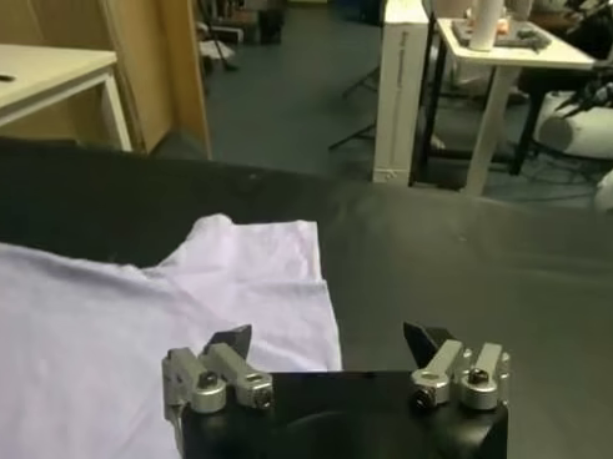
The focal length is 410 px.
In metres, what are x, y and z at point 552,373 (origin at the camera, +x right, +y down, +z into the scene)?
(0.197, 0.115, 0.322)

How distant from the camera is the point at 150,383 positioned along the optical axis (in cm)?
31.6

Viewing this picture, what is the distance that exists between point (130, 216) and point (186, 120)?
2.103 meters

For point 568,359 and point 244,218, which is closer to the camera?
point 568,359

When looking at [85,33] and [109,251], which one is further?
[85,33]

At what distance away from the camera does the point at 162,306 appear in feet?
1.247

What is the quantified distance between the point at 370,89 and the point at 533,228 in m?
3.172

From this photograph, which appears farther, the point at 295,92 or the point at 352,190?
the point at 295,92

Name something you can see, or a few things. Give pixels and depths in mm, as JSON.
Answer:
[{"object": "cloth", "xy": [95, 337], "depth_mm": 349}]

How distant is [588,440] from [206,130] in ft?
7.253

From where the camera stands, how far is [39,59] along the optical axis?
3.695ft

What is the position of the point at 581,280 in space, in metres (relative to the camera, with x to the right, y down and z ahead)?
(0.277, 0.051, 0.409)

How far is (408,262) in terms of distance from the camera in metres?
0.433

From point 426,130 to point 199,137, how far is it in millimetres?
1273

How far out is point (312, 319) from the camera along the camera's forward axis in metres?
0.365

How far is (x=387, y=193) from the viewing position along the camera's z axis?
54.2cm

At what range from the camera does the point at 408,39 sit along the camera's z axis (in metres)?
1.073

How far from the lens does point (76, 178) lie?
576mm
